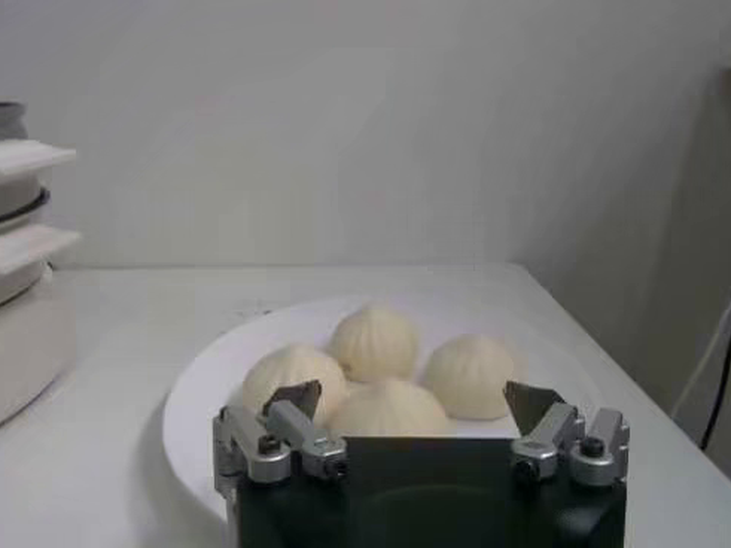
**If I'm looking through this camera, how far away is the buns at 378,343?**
Roughly 40.4 centimetres

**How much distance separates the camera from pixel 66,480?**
Roughly 32.6 centimetres

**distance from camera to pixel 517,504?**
Roughly 13.3 centimetres

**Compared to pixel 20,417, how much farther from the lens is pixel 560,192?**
Roughly 30.1 centimetres

